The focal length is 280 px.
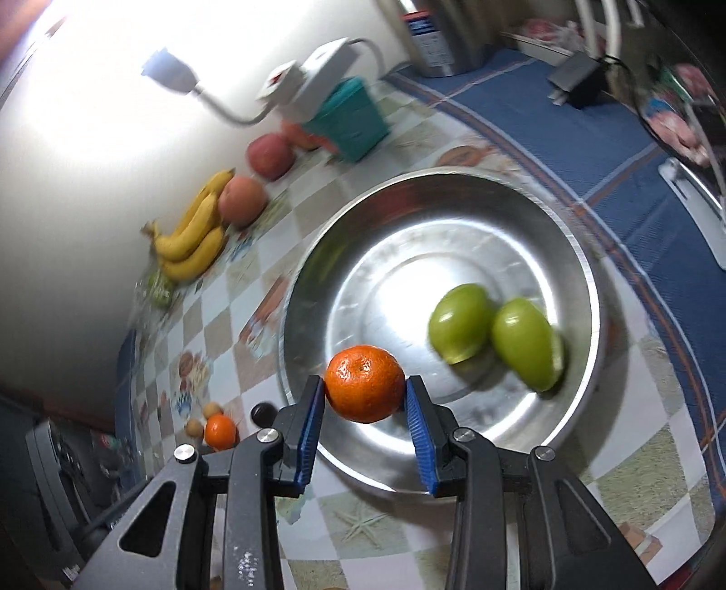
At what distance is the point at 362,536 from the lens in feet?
0.537

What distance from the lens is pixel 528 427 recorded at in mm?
132

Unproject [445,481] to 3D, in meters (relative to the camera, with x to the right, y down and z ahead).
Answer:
(0.022, 0.045, 0.062)

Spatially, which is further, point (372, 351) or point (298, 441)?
point (372, 351)

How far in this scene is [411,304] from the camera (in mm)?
209

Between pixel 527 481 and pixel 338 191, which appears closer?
pixel 527 481

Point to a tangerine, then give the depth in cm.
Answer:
[365, 384], 10.7 cm

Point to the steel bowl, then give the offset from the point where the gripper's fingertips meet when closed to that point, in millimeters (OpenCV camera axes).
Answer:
[586,272], offset (128, -59, -9)

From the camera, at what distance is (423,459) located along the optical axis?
0.251 ft

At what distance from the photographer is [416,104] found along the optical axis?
286 mm

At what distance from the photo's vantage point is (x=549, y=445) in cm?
10.6

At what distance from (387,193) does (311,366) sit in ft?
0.514

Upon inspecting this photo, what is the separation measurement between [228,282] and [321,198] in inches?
6.70

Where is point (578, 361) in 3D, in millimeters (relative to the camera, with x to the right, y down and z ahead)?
(121, 27, 119)

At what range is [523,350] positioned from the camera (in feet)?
0.427

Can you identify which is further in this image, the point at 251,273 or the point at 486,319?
the point at 251,273

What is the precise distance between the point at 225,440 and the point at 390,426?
17.4 centimetres

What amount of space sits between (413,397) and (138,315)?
1.931 feet

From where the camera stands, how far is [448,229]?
0.209 m
